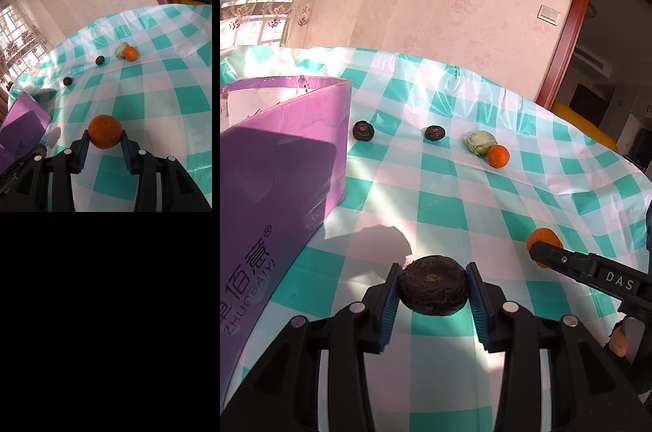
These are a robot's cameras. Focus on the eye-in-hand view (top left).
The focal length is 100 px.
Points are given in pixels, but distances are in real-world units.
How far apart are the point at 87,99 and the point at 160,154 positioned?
19.4cm

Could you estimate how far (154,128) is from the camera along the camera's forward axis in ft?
0.40

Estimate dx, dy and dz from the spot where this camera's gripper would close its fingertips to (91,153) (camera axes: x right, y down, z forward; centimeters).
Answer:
(-2.2, 3.3, 1.1)

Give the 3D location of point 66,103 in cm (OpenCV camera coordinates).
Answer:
(-11.7, -0.7, 28.1)

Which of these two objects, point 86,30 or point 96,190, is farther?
point 86,30

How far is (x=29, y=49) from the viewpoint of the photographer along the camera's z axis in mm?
787

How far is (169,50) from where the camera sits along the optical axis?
0.687 feet

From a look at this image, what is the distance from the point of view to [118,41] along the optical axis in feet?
1.06

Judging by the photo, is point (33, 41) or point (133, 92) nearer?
point (133, 92)

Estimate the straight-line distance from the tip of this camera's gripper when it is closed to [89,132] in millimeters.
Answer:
29

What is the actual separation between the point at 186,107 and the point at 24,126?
33.6 centimetres

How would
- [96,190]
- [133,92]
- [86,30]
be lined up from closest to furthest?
1. [96,190]
2. [133,92]
3. [86,30]

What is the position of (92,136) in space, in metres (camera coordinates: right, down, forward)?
(-0.015, 0.034, 0.105)

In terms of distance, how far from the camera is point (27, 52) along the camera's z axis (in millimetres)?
787

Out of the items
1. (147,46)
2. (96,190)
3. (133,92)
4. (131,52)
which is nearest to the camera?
(96,190)

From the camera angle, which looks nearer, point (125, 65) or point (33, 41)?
point (125, 65)

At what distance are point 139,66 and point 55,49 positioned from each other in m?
0.47

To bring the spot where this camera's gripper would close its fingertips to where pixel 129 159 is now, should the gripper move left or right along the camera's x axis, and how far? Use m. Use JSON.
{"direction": "right", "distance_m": 0.019}

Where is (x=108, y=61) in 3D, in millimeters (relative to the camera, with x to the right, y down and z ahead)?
(10, -163, 341)

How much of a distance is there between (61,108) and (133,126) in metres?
0.22

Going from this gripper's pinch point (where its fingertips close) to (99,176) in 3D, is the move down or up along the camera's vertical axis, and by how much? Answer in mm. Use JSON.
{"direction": "down", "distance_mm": 54}

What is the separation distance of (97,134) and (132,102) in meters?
0.09

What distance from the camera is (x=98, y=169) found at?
4.63 inches

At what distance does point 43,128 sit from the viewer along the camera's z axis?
23.8 cm

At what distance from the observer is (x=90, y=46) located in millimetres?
378

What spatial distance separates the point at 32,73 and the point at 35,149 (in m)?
0.45

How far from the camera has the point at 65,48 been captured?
0.42m
